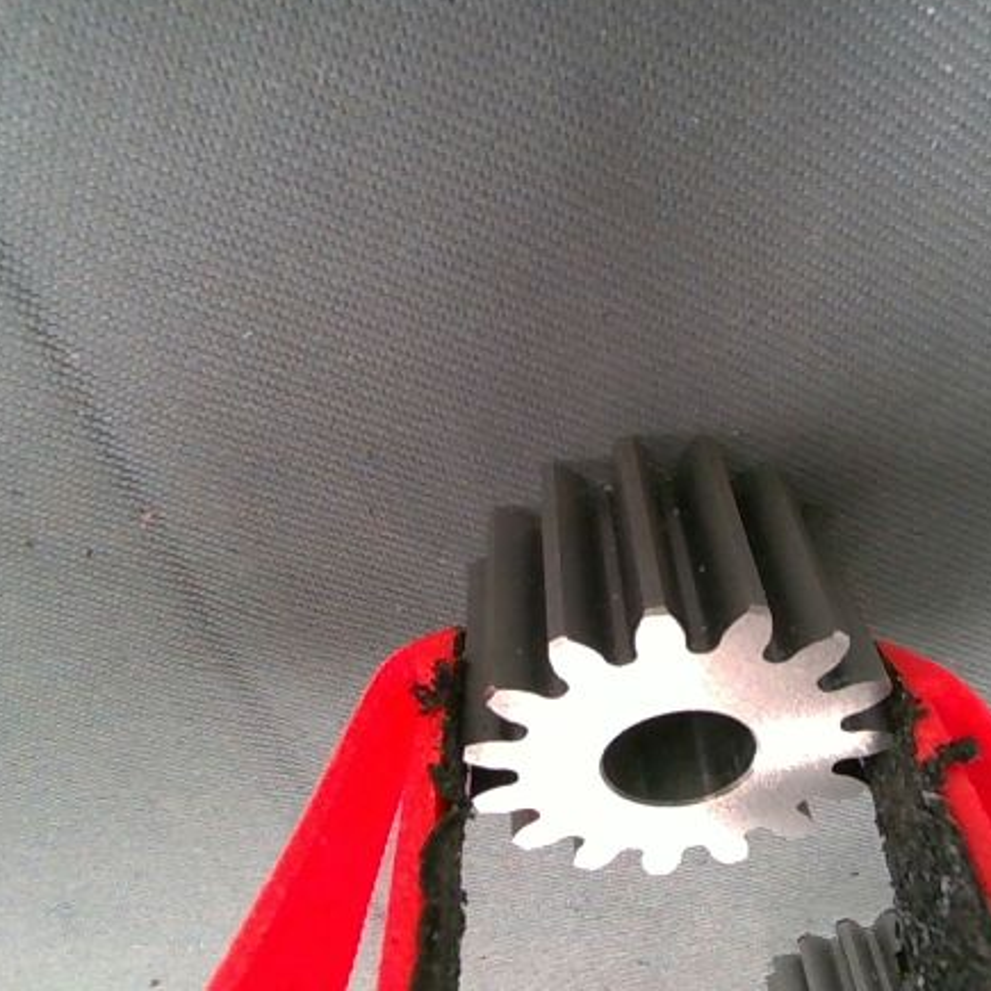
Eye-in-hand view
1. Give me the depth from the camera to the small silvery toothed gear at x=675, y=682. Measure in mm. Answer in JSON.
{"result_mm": 77}
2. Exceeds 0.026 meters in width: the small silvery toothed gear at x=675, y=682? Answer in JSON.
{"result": true}
